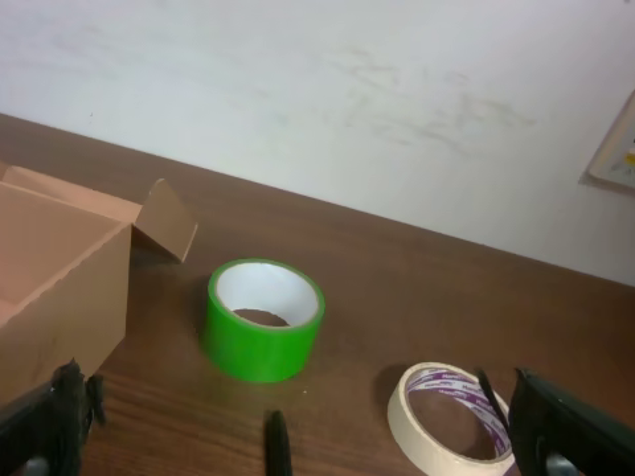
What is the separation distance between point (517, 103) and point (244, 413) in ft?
1.627

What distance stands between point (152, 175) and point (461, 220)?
0.434 meters

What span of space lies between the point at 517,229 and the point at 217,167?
1.458ft

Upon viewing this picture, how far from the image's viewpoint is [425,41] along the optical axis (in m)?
0.526

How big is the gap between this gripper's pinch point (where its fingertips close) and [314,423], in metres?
0.219

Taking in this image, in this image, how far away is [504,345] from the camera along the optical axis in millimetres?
434

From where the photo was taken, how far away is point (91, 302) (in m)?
0.245

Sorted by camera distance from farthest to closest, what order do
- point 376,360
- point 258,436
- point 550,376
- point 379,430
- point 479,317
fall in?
point 479,317 > point 550,376 > point 376,360 > point 379,430 > point 258,436

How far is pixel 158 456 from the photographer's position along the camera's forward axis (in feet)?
0.794

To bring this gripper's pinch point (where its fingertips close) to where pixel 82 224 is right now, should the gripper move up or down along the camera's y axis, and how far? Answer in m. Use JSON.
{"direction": "up", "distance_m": 0.043}

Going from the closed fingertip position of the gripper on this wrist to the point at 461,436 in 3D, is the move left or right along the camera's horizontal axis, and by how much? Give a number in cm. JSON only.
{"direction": "right", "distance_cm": 10.9}

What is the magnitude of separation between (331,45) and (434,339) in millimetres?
369

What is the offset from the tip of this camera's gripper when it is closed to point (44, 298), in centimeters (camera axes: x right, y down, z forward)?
(-12.5, -0.6, 10.1)

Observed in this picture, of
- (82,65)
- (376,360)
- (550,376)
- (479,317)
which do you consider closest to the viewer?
(376,360)

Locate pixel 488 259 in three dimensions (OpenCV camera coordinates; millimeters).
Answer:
(237, 30, 606)

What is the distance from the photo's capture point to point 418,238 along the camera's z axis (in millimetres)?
600

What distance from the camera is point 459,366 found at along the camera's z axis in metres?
0.388

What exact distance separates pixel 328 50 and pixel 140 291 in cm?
37.0

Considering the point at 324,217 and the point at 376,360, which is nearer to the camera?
the point at 376,360

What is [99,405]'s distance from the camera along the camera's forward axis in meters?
0.250

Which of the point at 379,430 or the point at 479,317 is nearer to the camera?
the point at 379,430

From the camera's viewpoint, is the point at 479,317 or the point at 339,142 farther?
the point at 339,142

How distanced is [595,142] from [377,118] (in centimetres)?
28.4

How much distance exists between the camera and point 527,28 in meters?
0.512

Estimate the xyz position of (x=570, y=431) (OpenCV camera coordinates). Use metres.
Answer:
(0.043, 0.033, 0.075)

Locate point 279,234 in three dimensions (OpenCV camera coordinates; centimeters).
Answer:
(-4.5, -0.4, 50.6)

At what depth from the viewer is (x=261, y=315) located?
37.4 centimetres
